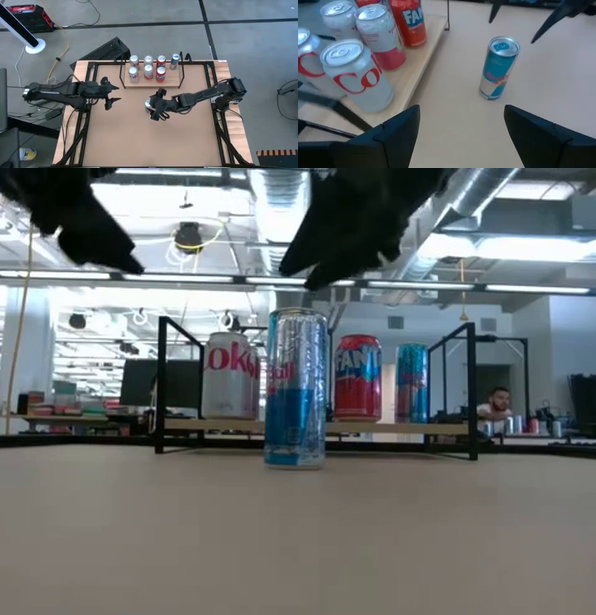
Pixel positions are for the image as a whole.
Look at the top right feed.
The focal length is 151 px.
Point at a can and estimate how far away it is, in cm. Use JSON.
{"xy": [498, 69], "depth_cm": 26.5}
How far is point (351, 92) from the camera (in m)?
0.220
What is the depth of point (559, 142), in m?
0.060
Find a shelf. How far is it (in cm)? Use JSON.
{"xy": [422, 61], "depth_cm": 36.3}
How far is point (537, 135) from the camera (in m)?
0.073
